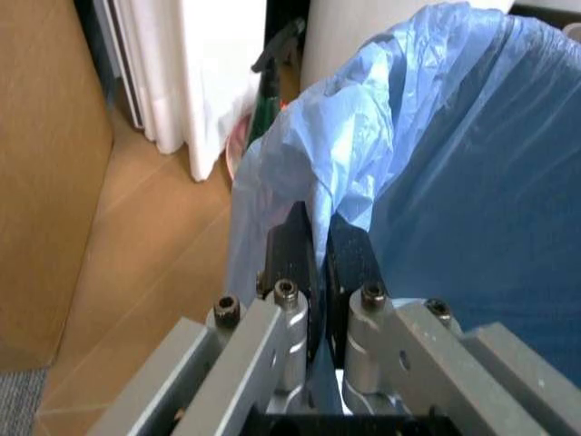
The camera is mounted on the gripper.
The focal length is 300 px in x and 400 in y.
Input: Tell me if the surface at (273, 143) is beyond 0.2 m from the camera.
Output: no
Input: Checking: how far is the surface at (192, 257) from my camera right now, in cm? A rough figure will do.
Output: 48 cm
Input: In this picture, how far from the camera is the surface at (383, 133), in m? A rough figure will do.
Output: 0.12 m
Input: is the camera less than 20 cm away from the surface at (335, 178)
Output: yes
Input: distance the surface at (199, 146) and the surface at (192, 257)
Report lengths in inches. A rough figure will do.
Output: 5 in
